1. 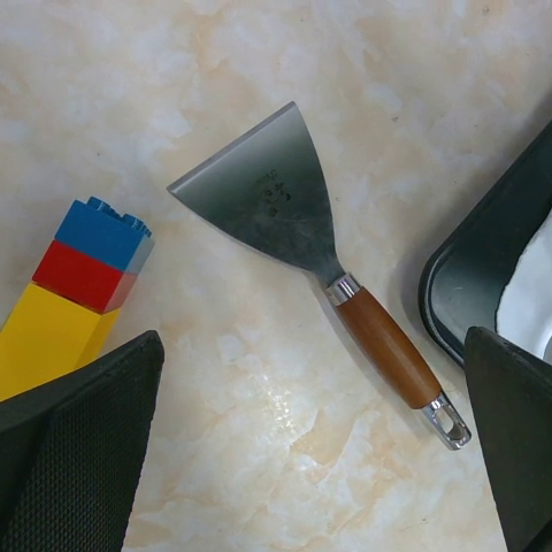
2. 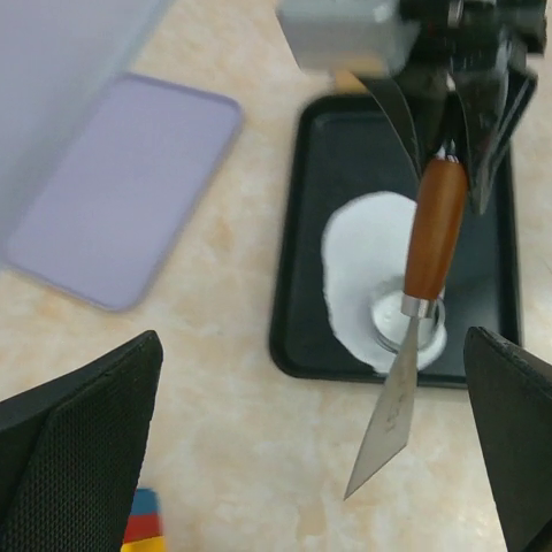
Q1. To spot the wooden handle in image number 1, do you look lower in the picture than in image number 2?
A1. yes

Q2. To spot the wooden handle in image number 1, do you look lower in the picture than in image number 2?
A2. yes

